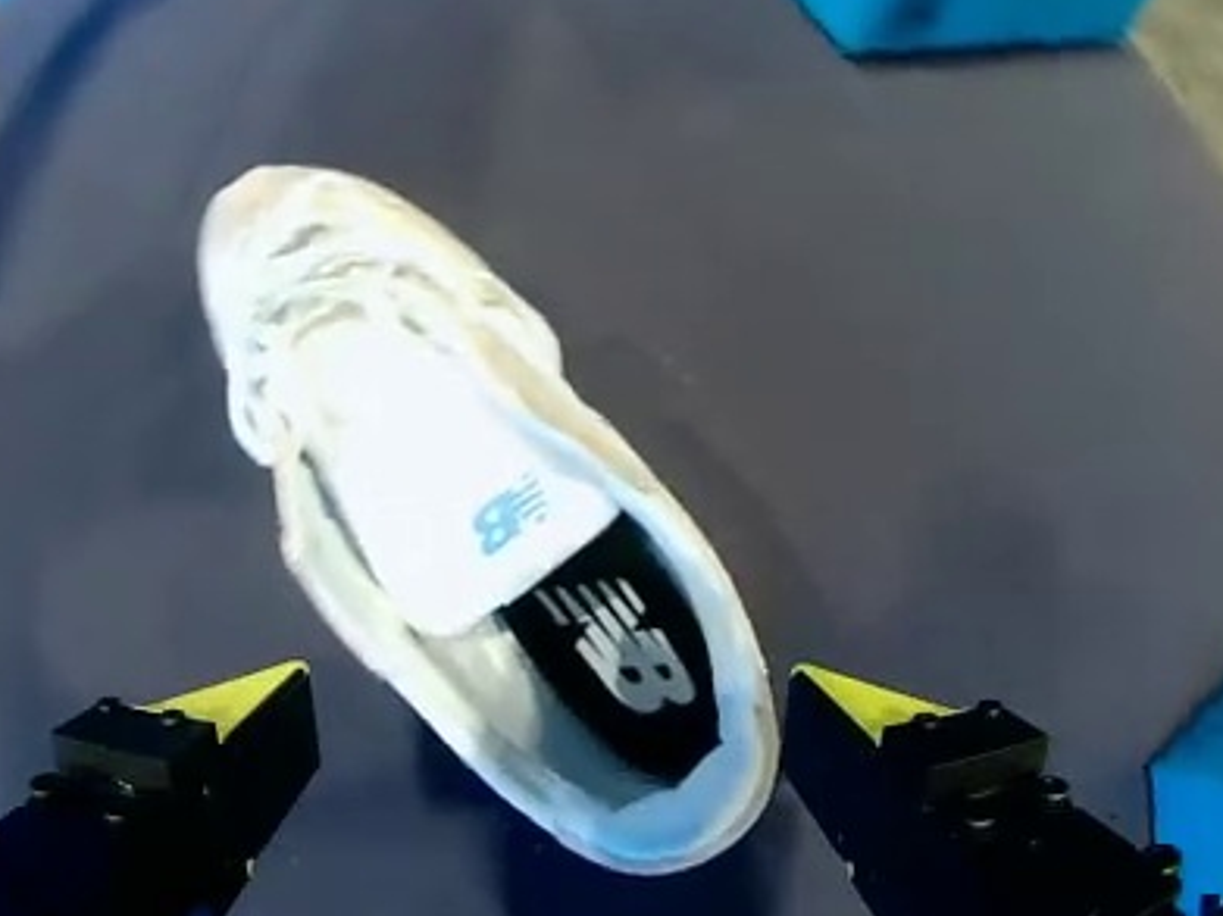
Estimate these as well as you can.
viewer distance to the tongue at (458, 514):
6.5 inches
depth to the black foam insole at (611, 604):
7.9 inches
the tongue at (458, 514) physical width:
2.0 inches
